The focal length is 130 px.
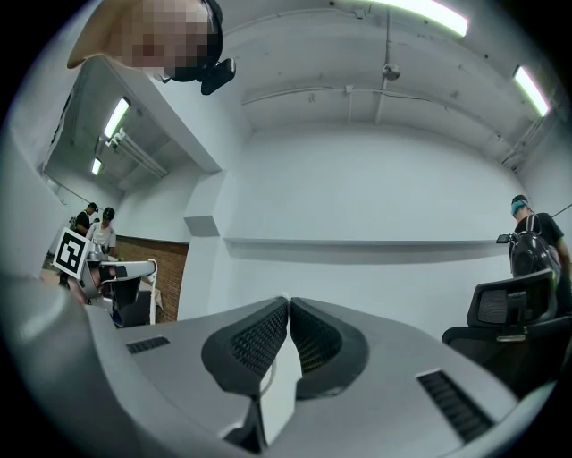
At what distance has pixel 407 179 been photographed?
100.3 cm

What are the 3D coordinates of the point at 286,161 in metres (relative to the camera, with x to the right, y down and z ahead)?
(-0.019, -0.748, 1.370)

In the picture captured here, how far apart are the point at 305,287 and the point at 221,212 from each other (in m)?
0.982

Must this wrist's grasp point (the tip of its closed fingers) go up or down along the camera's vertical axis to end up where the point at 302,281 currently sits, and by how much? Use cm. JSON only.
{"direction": "down", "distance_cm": 35.8}

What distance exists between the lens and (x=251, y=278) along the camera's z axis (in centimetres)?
115.8

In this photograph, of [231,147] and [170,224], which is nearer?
[231,147]

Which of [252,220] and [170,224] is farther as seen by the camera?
[170,224]

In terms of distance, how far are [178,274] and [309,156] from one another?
2093 mm

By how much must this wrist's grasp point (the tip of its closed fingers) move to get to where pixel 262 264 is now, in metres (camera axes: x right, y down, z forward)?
(-0.226, 0.249, 1.080)

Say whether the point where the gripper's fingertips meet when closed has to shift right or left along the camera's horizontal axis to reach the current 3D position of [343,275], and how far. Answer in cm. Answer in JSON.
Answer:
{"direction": "right", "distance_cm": 44.6}

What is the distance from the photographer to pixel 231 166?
4.592 ft

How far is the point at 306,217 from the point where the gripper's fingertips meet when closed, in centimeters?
99.7

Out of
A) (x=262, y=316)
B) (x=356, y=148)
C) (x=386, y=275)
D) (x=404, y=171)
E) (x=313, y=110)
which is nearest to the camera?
(x=262, y=316)

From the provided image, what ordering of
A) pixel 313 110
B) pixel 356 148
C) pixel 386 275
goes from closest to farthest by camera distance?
1. pixel 386 275
2. pixel 356 148
3. pixel 313 110

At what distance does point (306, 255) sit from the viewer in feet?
3.706

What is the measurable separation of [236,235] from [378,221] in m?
1.189

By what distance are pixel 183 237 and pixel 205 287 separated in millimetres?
758

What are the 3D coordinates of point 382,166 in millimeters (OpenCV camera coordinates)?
(922, -629, 1107)

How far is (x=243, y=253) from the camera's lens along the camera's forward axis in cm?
126.4

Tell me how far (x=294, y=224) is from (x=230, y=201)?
70.1cm

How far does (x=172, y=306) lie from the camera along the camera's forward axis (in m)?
1.253

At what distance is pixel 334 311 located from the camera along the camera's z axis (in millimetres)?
81

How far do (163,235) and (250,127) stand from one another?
2014 millimetres

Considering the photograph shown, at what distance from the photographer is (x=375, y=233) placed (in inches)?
35.95

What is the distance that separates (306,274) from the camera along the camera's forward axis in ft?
3.526

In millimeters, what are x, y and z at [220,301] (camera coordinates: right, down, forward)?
(-618, 640, 1080)

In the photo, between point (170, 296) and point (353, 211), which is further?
point (170, 296)
